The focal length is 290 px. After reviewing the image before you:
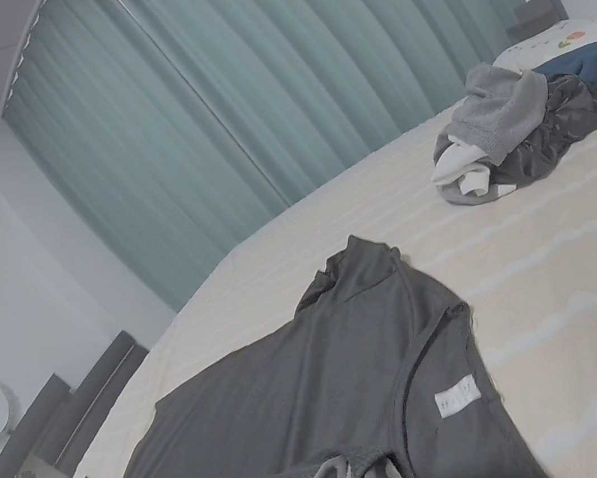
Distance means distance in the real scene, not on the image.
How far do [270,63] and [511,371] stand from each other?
1.731 metres

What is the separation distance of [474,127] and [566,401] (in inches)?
12.65

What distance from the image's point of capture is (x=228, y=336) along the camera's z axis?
587 mm

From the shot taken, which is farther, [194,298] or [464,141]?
[194,298]

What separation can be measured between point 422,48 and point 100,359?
290.9 cm

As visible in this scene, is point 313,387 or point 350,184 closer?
point 313,387

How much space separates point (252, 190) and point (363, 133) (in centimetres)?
75.5

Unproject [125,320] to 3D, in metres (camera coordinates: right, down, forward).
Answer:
(-1.523, 0.633, 2.314)

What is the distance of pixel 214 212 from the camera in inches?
80.22

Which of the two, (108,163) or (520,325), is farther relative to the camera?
(108,163)

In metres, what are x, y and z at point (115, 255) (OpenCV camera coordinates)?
(-1.652, 0.085, 2.477)

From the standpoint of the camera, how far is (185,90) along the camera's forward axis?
1.692m

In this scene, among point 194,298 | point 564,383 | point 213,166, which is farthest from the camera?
point 213,166

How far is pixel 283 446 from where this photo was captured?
22.5 cm

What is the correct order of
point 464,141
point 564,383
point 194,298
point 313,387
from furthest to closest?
point 194,298
point 464,141
point 313,387
point 564,383

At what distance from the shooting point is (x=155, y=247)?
2.347m

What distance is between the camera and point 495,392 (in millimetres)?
140

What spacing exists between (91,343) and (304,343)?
8.163 feet

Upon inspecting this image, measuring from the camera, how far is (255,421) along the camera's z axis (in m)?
0.284

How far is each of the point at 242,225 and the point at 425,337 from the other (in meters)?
1.871

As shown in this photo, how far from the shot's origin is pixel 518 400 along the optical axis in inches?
5.05

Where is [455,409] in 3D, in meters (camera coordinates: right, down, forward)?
(0.101, 0.109, 0.149)

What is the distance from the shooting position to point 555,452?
8.7 centimetres
